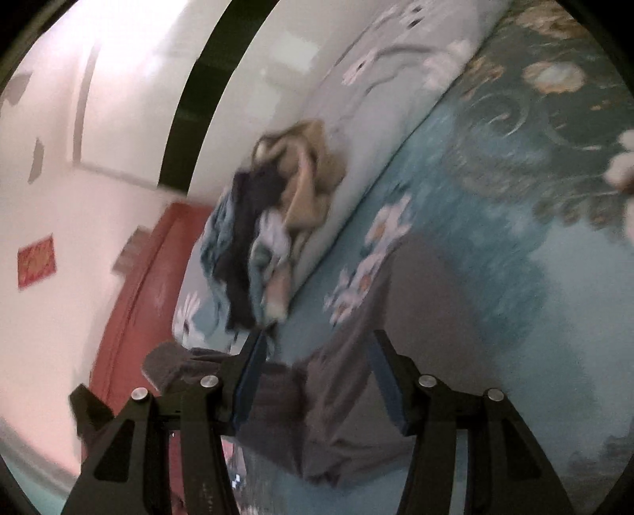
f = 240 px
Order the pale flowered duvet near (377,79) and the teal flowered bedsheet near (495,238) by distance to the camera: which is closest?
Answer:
Of the pale flowered duvet near (377,79) and the teal flowered bedsheet near (495,238), the camera is closer to the teal flowered bedsheet.
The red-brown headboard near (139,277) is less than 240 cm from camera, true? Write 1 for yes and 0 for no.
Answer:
1
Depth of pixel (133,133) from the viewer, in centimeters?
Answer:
From where the picture was taken, pixel (133,133) is about 119.0 cm away.
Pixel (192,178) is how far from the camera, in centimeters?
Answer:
Relative to the camera, pixel (192,178) sits at a depth of 155.4 cm.
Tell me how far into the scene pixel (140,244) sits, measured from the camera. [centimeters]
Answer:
In this image, the depth of pixel (140,244) is roughly 121.5 cm.
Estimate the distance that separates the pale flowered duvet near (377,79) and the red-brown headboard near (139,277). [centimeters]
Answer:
A straight line from the pale flowered duvet near (377,79) to the red-brown headboard near (139,277) would be 126.3 cm long.
